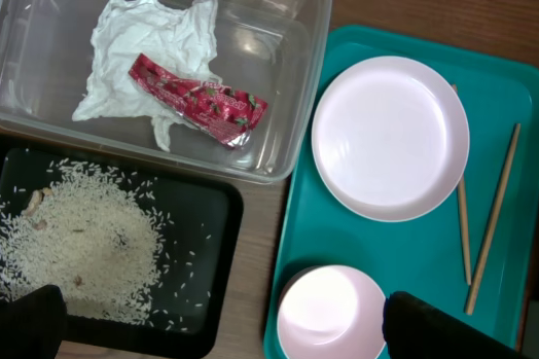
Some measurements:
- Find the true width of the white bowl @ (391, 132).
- 185mm
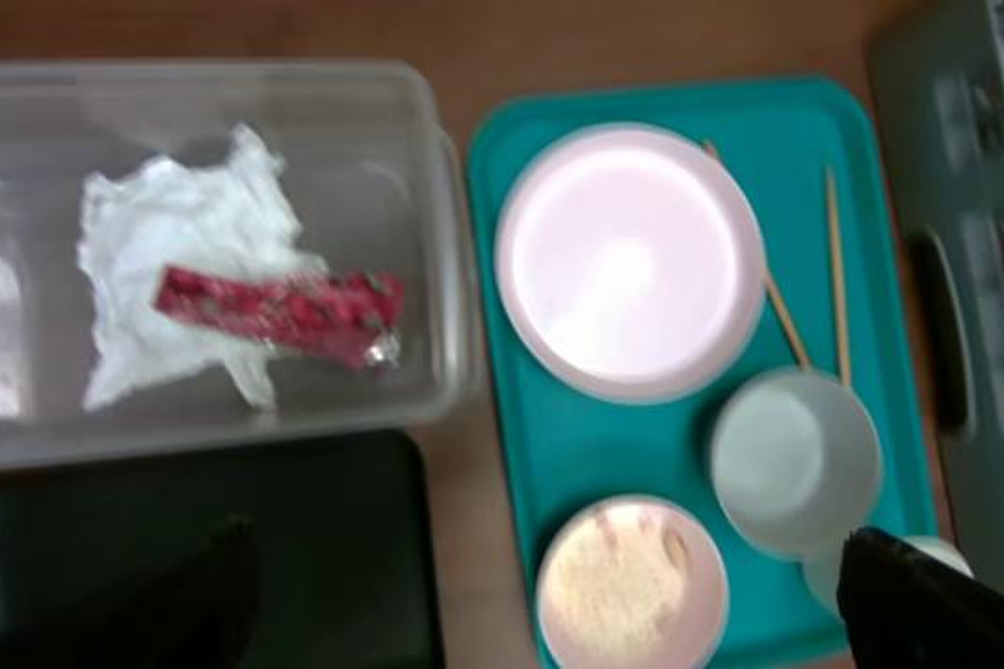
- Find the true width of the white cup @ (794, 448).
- 113mm
